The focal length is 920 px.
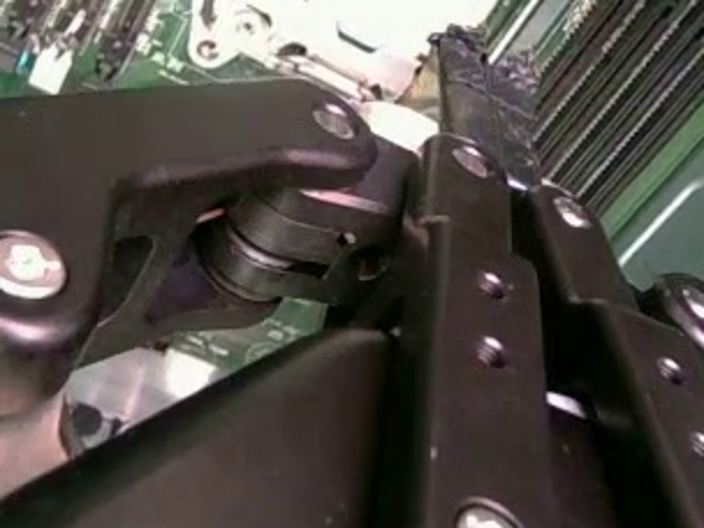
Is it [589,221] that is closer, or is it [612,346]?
[612,346]

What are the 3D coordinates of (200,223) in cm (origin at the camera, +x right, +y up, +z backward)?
(-1.8, 0.5, -11.0)

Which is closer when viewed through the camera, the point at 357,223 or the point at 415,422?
the point at 415,422

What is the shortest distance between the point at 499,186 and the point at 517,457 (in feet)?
0.16

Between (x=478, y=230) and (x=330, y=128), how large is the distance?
2.2 cm

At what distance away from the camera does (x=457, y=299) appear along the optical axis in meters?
0.09

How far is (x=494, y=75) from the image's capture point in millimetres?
155

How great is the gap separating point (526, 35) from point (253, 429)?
0.16 meters

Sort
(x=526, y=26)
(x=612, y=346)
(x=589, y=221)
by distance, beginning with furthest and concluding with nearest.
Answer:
(x=526, y=26) > (x=589, y=221) > (x=612, y=346)

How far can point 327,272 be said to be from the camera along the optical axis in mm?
113

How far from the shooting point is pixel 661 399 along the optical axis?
0.09 meters

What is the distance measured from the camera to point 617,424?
0.09 metres

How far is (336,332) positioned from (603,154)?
15.8cm

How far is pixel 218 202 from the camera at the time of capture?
107mm

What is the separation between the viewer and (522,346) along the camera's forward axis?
8.7 cm

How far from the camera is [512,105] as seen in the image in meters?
0.15

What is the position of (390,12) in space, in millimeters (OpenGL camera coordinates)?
(9, 56, -201)

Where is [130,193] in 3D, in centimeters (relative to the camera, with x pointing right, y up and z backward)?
(-2.0, 0.7, -8.6)

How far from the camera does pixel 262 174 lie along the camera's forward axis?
0.330 feet

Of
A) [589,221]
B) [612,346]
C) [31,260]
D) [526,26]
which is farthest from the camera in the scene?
[526,26]

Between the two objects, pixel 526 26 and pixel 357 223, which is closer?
pixel 357 223

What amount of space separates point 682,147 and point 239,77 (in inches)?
4.41

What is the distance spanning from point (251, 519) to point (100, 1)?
0.17 metres
